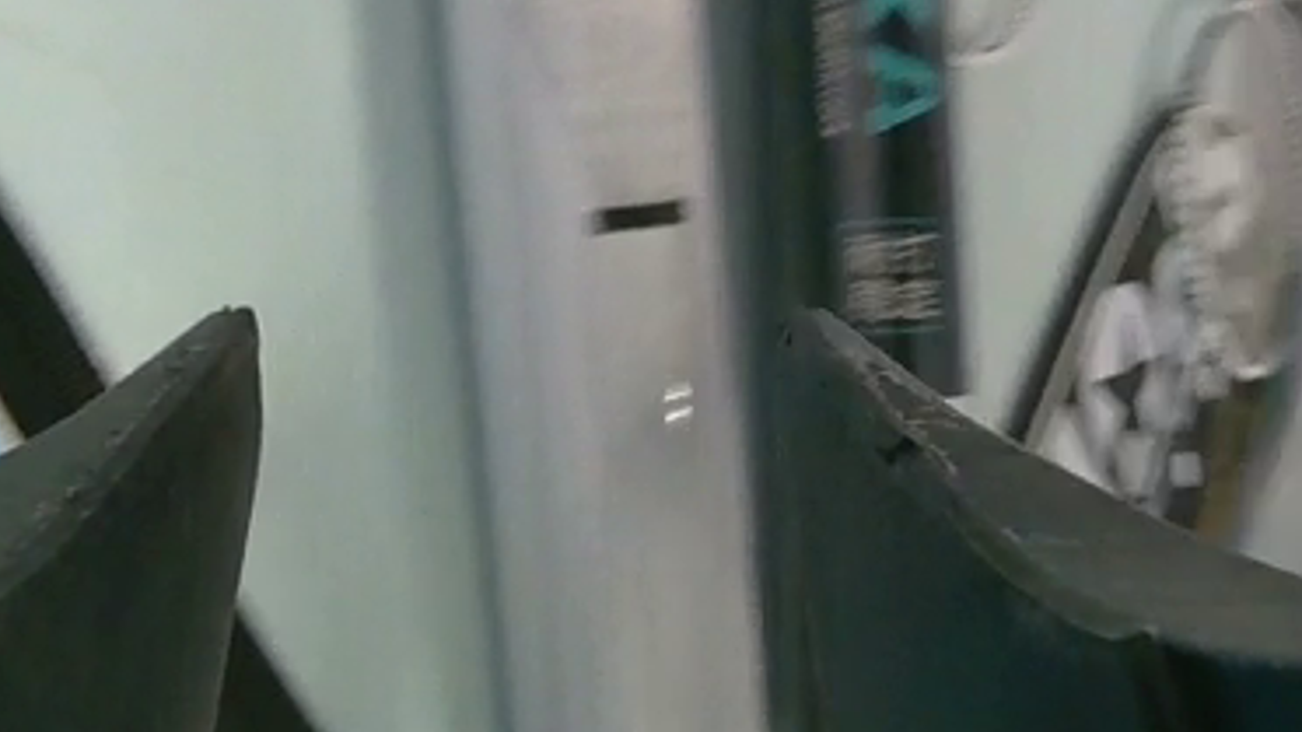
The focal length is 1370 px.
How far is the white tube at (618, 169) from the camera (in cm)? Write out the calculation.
Real size ≈ 6.3 cm
Edges: (462, 183), (713, 161)
Size in the image = sqrt((713 - 462)^2 + (183 - 161)^2) = 252 px
Distance = focal length * real size / size in the image = 1370 * 6.3 / 252 = 34.2 cm
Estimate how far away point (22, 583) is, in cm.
8.0
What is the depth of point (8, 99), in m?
0.287
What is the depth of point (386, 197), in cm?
35.8
